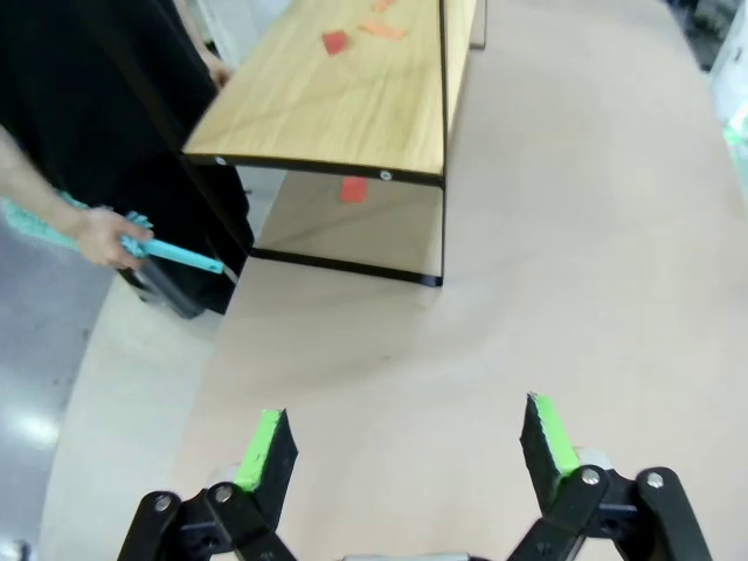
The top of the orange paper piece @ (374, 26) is 160 millimetres above the work surface.
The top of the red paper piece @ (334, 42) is 160 millimetres above the work surface.
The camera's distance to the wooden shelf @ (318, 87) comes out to 311 millimetres.
